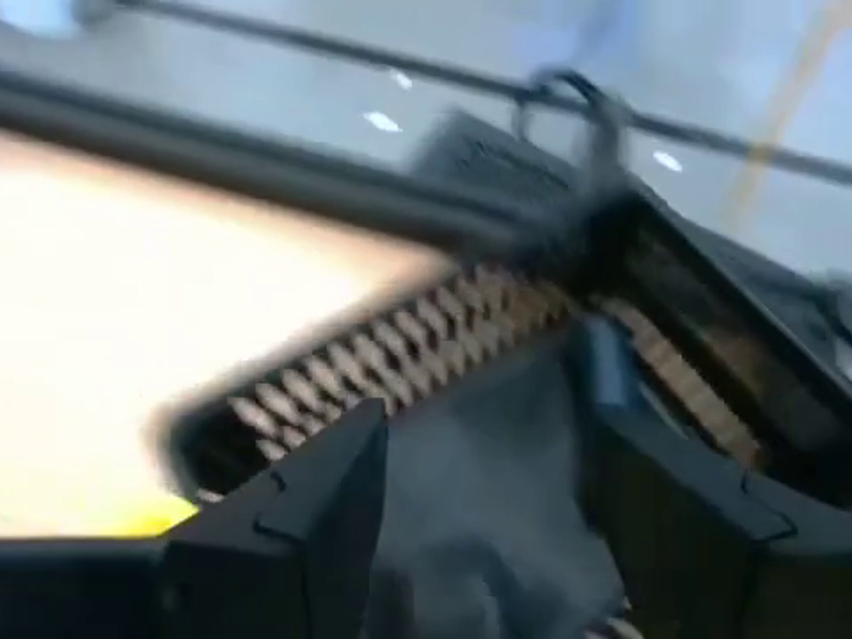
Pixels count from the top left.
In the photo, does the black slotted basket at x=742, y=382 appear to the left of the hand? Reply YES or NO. NO
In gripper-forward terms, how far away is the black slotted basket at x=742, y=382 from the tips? 6.1 cm
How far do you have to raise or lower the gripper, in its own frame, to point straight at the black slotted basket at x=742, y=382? down by 2.2 cm
